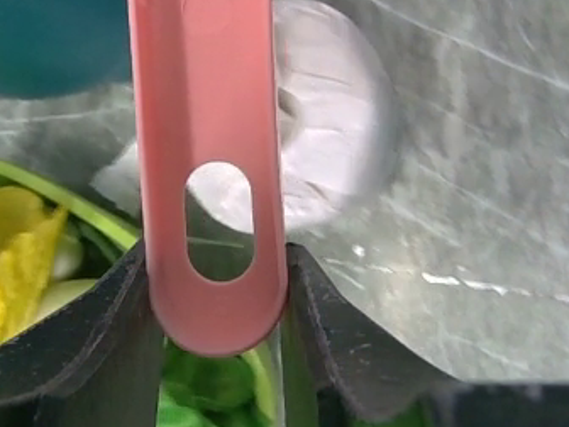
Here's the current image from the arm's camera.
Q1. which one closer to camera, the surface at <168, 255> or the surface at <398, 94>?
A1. The surface at <168, 255>

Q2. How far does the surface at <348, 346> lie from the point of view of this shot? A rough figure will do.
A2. ~9 cm

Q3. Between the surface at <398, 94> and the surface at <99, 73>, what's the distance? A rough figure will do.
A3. ~19 cm

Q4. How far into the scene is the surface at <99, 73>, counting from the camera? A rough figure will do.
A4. ~41 cm

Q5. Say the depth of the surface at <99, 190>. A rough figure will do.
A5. ~44 cm

